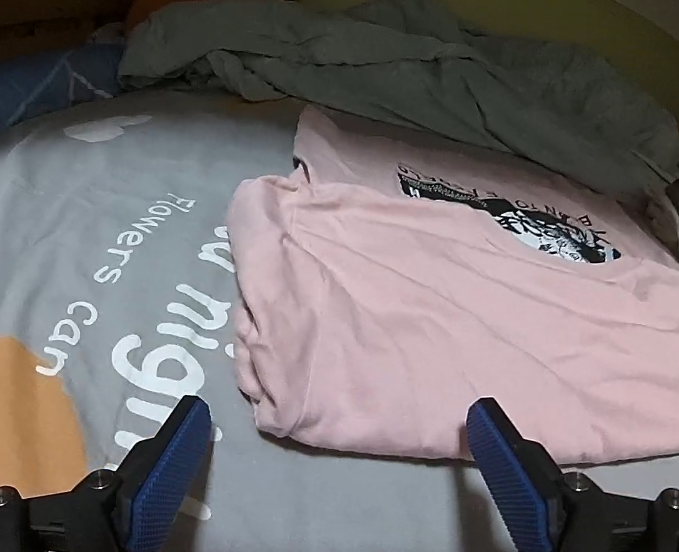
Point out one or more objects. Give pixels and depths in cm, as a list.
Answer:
- grey bedsheet (306,531): 9.8 cm
- pink T-shirt (494,331): 16.4 cm

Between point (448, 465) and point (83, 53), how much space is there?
750mm

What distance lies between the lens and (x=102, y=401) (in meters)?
0.113

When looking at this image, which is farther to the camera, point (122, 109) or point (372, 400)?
point (122, 109)

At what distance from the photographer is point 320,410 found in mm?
118

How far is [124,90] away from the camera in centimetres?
55.8

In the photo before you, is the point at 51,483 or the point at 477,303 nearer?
the point at 51,483

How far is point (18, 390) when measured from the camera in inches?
4.01

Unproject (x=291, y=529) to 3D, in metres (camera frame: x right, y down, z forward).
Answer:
(-0.014, 0.077, 0.098)

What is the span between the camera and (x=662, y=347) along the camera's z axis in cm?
18.9

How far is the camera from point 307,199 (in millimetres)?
216

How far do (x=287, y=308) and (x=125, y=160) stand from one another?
0.249 m

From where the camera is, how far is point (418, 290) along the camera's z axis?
6.85 inches

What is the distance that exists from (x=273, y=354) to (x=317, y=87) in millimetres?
601

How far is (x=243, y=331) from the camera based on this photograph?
5.44 inches

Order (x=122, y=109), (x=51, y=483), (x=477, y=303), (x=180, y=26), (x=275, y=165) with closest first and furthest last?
(x=51, y=483)
(x=477, y=303)
(x=275, y=165)
(x=122, y=109)
(x=180, y=26)

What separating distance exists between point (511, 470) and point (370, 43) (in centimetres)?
73.7

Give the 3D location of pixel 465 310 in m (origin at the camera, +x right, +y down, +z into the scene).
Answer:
(0.059, 0.016, 0.171)
